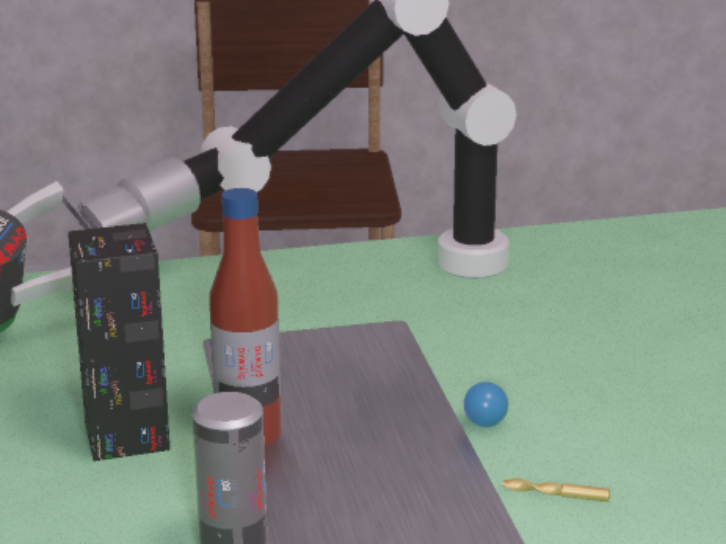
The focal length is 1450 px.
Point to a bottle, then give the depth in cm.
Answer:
(245, 314), 123.8 cm

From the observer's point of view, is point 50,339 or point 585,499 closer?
point 585,499

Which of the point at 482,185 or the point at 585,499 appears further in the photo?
the point at 482,185

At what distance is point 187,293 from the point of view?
5.222 feet

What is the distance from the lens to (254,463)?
109.2cm

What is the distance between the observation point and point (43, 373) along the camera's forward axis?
142.5 centimetres

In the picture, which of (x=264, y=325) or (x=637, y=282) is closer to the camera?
(x=264, y=325)

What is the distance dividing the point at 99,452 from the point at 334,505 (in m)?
0.220

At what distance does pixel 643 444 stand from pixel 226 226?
420 millimetres

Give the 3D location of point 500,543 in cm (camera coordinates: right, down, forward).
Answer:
(11.0, 21.6, 116.1)

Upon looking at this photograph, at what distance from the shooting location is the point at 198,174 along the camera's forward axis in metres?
1.551

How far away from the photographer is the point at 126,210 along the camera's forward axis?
1499mm

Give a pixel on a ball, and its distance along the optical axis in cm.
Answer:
(485, 403), 130.6 cm

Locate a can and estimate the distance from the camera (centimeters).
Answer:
[231, 480], 108.7 centimeters

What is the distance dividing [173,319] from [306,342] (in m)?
0.155

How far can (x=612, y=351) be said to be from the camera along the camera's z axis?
1.464 metres

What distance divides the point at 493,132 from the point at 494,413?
37.6 cm

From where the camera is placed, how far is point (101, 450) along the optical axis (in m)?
1.274

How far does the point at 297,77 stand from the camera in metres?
1.542

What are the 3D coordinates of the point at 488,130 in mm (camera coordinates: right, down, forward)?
(135, -152, 1558)
